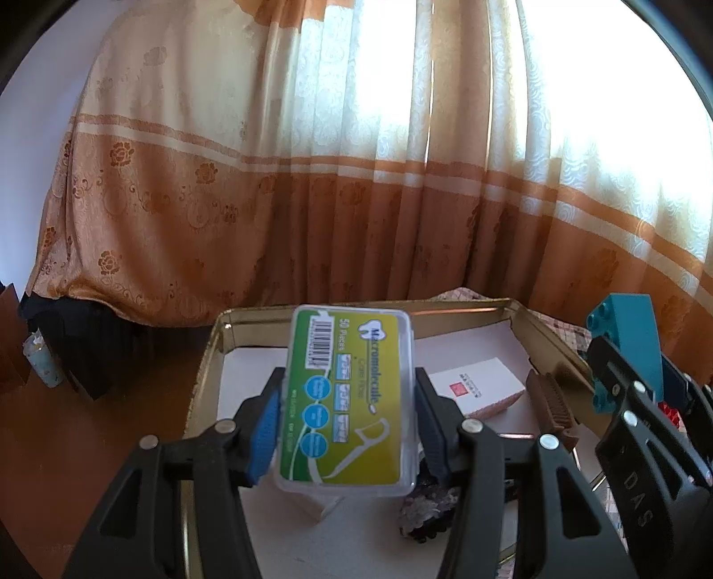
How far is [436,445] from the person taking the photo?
0.239ft

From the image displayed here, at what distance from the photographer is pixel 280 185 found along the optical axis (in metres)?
1.013

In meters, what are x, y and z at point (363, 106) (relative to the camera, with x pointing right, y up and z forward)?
(0.042, 0.577, 0.635)

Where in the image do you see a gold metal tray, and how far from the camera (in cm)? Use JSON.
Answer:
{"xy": [209, 369], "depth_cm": 15.7}

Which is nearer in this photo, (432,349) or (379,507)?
(379,507)

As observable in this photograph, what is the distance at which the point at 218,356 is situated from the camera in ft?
0.592

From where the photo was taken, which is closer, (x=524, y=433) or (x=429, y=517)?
(x=429, y=517)

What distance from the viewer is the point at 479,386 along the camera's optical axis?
171mm

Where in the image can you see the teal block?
(628, 351)

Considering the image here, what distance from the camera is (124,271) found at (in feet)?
2.067

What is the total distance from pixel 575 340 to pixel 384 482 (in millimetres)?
347

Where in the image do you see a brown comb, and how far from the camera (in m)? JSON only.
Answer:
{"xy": [552, 409], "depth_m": 0.143}

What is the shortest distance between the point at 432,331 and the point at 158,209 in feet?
2.776

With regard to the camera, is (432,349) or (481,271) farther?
(481,271)

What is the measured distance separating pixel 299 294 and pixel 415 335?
0.968 metres

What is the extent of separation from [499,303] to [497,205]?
33.8cm

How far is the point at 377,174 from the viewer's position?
2.221 ft

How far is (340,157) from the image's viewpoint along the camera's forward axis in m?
0.757

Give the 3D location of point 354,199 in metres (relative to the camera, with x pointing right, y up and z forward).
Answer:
(0.018, 0.318, 0.774)

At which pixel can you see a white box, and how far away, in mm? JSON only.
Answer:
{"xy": [476, 392], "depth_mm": 167}

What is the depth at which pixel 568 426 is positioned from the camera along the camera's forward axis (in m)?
0.123
